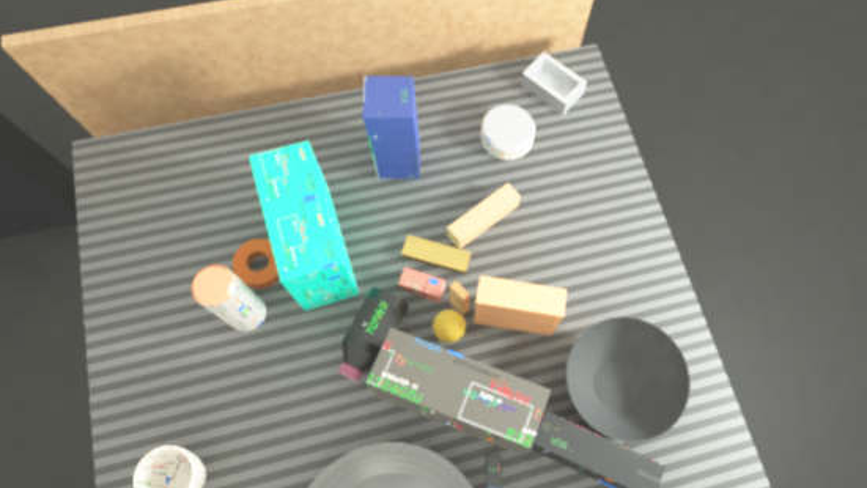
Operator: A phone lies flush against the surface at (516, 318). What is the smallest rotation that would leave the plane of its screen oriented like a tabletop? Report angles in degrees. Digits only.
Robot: 90
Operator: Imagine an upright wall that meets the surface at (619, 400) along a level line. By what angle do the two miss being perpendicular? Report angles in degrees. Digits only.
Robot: 2
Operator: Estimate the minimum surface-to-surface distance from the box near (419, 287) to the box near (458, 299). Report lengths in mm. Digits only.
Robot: 15
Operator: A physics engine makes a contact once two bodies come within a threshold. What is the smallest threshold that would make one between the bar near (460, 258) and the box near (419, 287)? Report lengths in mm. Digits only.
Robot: 23
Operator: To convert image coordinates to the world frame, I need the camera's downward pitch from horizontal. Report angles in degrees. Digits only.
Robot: 67
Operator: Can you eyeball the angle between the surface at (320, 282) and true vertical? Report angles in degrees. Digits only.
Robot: 0
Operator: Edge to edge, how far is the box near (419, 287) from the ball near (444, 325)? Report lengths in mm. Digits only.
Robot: 21
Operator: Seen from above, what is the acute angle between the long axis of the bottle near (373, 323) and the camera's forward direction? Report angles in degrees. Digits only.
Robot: 30
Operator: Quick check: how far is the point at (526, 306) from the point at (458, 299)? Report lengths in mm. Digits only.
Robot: 102
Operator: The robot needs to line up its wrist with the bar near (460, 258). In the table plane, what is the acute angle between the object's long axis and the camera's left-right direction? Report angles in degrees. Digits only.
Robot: 17
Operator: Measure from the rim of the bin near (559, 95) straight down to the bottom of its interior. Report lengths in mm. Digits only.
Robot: 22
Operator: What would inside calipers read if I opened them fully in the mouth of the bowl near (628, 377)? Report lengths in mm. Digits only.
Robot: 165
